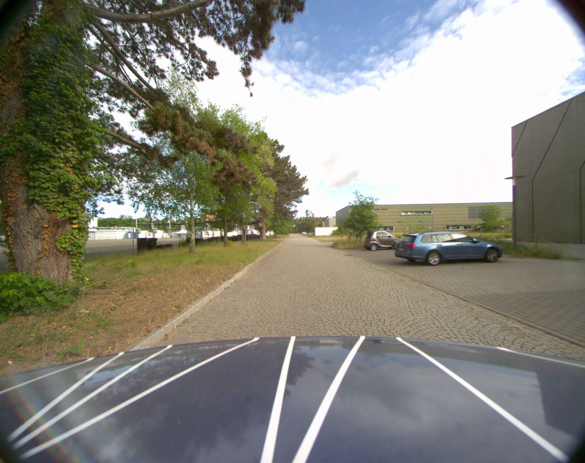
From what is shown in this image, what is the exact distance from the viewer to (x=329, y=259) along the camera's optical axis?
40.6ft

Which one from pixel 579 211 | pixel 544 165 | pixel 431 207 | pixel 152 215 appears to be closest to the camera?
pixel 152 215

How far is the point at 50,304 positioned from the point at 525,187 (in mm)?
27137

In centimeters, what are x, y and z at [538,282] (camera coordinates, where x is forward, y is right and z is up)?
(623, 742, -148)

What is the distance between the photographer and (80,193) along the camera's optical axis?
3700 mm

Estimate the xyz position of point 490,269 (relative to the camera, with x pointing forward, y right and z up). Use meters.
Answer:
(8.22, 7.87, -1.43)

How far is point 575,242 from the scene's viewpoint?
45.5 feet

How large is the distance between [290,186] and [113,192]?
21702 millimetres

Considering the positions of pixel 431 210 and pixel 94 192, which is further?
pixel 431 210

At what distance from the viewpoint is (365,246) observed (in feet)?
56.5

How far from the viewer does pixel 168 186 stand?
1252 centimetres

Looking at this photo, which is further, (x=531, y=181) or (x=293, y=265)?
(x=531, y=181)

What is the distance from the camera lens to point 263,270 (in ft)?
31.0

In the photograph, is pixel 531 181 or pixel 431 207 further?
pixel 431 207

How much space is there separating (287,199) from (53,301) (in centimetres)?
2042

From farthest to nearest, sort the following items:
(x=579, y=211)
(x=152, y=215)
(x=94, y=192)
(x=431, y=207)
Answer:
1. (x=431, y=207)
2. (x=579, y=211)
3. (x=152, y=215)
4. (x=94, y=192)

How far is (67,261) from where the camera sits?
367 centimetres

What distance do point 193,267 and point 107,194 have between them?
14.4 ft

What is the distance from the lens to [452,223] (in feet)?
233

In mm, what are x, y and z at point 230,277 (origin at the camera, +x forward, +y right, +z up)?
(7423, -2273, -1559)

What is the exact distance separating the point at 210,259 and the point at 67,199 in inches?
216

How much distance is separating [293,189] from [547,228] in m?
21.5

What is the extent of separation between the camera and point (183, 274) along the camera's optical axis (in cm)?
705
